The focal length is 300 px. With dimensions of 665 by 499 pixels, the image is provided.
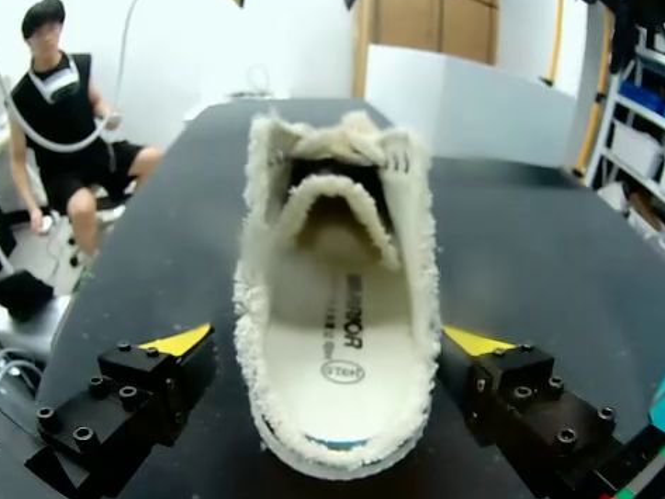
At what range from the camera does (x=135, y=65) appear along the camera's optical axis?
3.540ft

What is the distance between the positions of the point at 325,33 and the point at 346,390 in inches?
60.14

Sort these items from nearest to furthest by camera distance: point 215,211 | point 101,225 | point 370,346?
point 370,346 → point 215,211 → point 101,225

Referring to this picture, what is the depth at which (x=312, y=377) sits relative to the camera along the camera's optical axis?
108 mm

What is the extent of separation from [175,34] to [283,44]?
56.7cm

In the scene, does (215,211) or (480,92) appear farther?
(480,92)

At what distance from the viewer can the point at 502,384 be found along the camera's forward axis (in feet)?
0.209

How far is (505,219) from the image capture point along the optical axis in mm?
264

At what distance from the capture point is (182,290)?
0.177m

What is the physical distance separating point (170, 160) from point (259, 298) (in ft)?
1.079

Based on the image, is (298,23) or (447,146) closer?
(447,146)

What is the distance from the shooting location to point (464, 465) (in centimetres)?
10.0

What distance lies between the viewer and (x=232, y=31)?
1091 millimetres

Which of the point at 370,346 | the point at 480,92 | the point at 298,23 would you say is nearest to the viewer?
the point at 370,346

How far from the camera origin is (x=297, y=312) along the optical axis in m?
0.133

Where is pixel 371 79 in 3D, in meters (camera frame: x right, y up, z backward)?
(0.088, 0.374, -0.579)

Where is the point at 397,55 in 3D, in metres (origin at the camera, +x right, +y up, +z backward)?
(0.113, 0.332, -0.427)

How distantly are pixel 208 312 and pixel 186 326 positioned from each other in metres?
0.017

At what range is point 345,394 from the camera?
4.05 inches

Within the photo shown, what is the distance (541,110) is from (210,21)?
1.445m

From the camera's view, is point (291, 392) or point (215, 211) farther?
point (215, 211)

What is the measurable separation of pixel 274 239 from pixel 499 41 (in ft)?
5.971

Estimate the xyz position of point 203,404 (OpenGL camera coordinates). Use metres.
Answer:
(-0.062, -0.076, -0.121)
